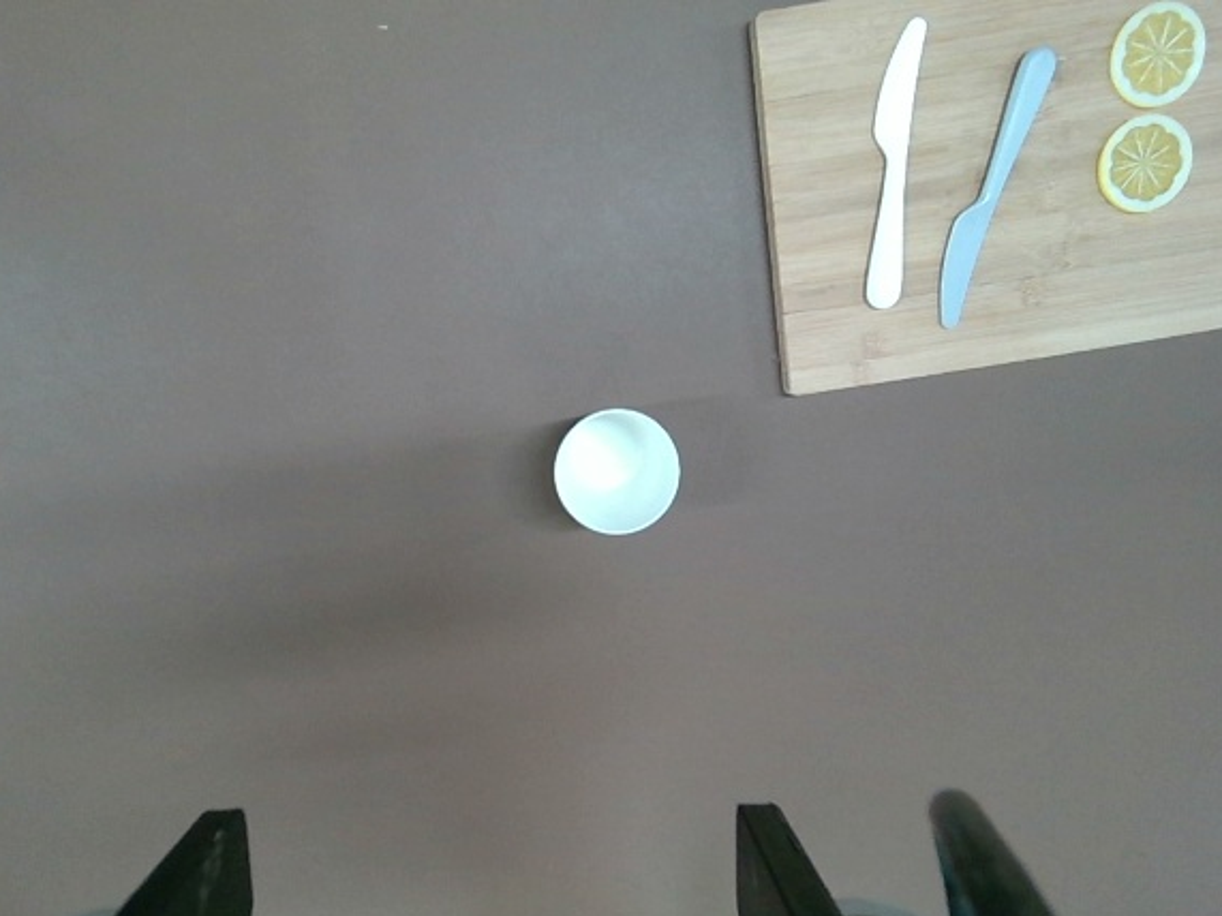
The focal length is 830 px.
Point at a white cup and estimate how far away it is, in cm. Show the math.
Position in the image: (615, 461)
Opposite edges: (573, 428), (659, 514)
Size in pixels = √((659 - 573)² + (514 - 428)²) = 122 px
Actual size ≈ 8.1 cm
Distance = focal length × actual size / size in pixels = 830 × 8.1 / 122 = 55.1 cm
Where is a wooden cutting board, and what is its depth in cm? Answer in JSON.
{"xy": [1077, 277], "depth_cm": 54.5}
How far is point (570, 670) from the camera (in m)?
0.62
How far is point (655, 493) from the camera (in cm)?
52.5
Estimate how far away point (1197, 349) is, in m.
0.57
